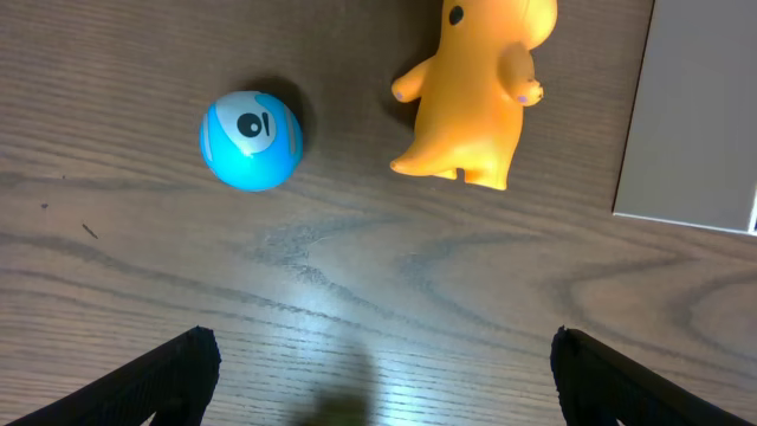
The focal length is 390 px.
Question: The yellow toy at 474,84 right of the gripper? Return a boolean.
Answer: true

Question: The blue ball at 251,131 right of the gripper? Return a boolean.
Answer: false

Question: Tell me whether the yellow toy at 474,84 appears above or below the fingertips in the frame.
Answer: above

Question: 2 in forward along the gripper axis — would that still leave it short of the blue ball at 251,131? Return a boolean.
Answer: true

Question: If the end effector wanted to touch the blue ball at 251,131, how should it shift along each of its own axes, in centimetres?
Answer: left: 6.9, up: 2.1, forward: 13.2

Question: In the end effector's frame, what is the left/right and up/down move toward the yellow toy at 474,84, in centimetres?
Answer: right: 5.1, up: 4.4

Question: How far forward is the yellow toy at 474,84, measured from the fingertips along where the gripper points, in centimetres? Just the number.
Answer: 14.5

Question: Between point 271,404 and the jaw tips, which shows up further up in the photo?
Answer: the jaw tips

